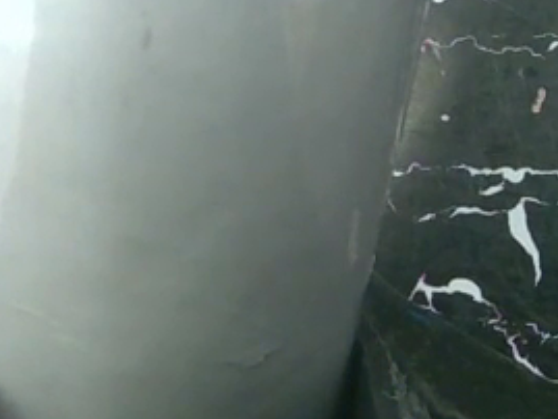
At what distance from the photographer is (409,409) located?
9.3 centimetres

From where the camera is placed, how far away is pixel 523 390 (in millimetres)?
83

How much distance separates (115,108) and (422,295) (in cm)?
21.5

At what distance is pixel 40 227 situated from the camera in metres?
0.074

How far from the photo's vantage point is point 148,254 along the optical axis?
7.5 centimetres

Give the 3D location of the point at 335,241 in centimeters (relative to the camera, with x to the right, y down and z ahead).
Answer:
(0.5, 0.3, 8.4)

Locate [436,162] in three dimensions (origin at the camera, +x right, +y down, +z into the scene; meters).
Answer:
(0.046, -0.014, 0.272)

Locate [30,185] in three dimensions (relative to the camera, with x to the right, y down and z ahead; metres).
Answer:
(-0.020, -0.002, 0.072)

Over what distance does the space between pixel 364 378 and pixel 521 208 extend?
6.83 inches

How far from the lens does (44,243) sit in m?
0.075

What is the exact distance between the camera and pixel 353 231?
86mm

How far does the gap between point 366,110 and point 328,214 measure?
10 mm

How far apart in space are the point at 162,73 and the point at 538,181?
8.45 inches

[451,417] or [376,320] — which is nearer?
[451,417]

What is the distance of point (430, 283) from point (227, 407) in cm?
18.9

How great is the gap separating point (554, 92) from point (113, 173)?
216mm

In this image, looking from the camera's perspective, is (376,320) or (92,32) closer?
(92,32)

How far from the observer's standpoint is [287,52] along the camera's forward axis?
2.66 inches

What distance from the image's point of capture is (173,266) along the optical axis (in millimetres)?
77

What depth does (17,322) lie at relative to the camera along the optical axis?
82 mm
